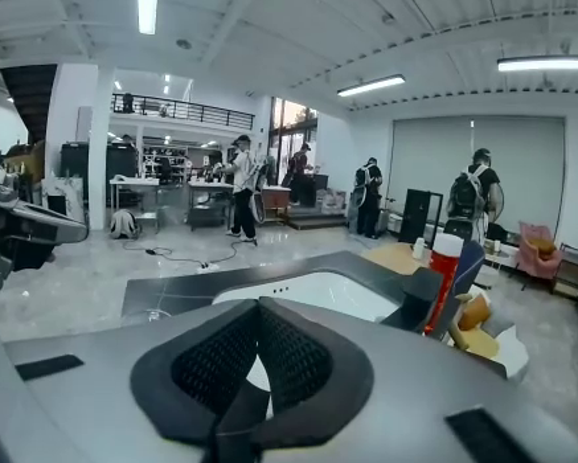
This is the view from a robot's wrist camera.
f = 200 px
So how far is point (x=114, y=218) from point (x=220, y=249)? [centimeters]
149.6 centimeters.
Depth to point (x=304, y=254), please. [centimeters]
277.3 centimeters.
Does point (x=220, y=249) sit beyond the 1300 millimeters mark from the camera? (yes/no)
Yes.
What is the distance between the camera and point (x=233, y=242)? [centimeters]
279.1 centimeters.
